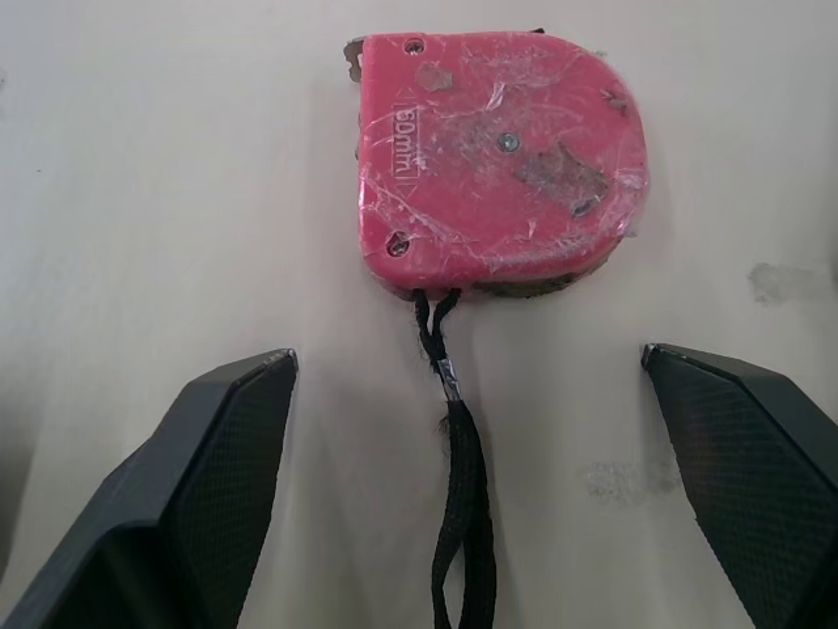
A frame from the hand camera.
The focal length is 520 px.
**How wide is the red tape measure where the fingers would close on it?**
58 millimeters

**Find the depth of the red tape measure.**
103 millimeters

